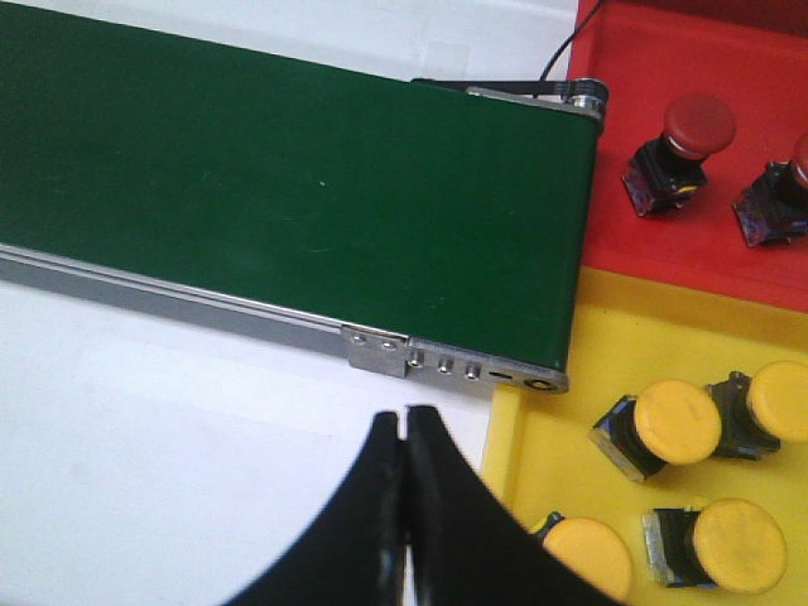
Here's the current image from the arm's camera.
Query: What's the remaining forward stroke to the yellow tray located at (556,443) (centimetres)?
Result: Approximately 19.9 cm
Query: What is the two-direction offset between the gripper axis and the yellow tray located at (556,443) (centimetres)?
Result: 8.3 cm to the right, then 13.3 cm down
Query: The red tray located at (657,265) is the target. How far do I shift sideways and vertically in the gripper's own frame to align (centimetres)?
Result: 14.2 cm to the right, then 4.2 cm down
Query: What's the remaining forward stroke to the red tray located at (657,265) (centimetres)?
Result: Approximately 24.1 cm
